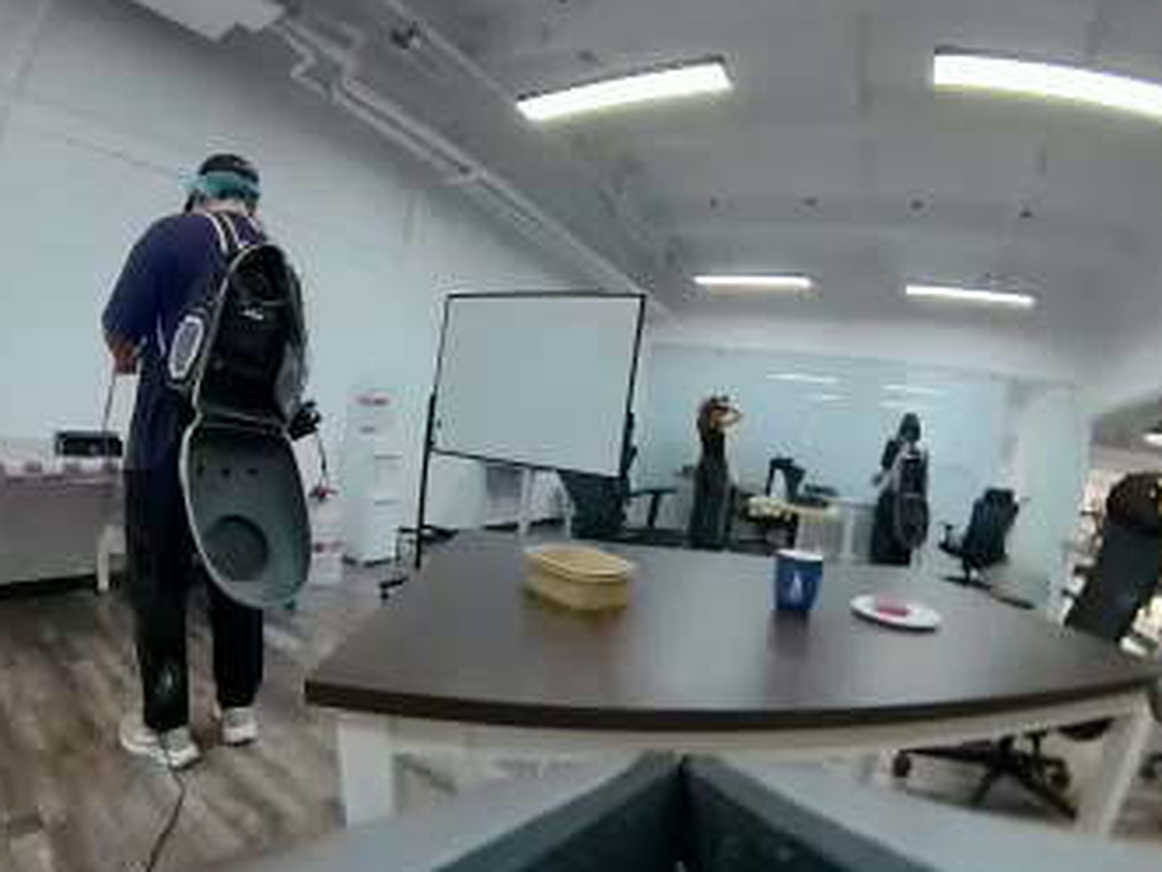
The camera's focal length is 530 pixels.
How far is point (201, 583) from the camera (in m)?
2.332
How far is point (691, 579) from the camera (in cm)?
101.0
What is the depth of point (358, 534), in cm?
327.9
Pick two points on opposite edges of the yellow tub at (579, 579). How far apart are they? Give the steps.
Physical size ≈ 15.7 cm
Edges: (526, 579), (628, 579)
Apparent size = 628 - 526 = 102 px
